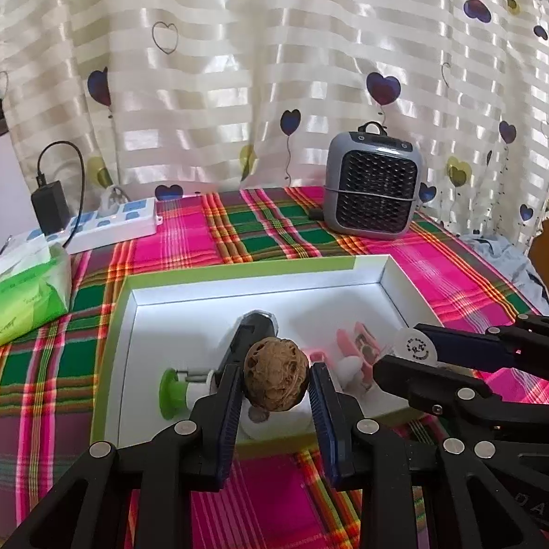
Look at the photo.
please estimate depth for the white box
237 millimeters.
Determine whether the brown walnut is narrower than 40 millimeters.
Yes.
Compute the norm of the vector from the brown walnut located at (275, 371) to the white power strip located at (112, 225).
318 millimeters.
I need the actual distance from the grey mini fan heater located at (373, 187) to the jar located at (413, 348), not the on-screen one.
242 millimeters.
